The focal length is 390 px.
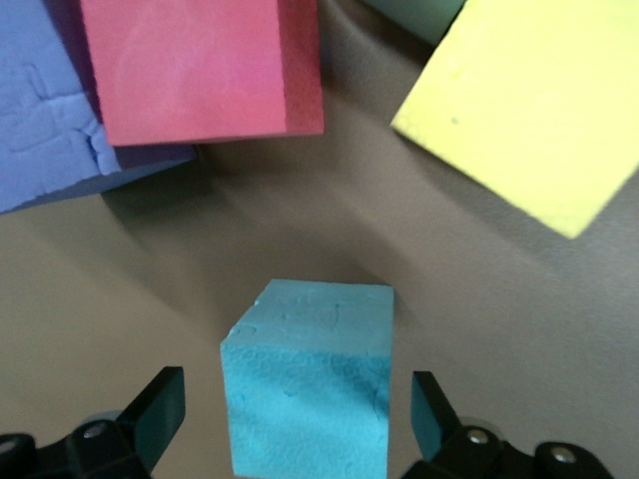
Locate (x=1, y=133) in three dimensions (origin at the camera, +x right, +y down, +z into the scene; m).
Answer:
(-0.106, -0.037, 0.127)

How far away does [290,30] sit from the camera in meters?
0.116

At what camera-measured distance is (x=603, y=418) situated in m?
0.182

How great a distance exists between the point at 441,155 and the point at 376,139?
2.56 inches

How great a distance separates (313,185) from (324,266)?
3.9 cm

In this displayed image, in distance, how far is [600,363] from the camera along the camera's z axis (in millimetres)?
175

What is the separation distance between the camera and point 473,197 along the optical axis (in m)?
0.165

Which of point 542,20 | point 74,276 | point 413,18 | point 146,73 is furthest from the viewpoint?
point 74,276

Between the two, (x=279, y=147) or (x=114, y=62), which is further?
(x=279, y=147)

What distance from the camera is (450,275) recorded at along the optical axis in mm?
175

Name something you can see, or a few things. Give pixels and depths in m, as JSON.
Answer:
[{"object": "light blue cube", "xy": [310, 389], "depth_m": 0.127}]

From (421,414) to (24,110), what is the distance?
0.546ft

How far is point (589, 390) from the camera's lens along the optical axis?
179mm

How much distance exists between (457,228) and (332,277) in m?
0.061

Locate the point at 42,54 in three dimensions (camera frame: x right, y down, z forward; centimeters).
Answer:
(-8.5, -5.8, 11.7)

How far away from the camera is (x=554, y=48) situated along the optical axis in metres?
0.093

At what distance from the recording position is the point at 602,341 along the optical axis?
0.172m

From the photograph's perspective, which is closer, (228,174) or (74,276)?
(228,174)
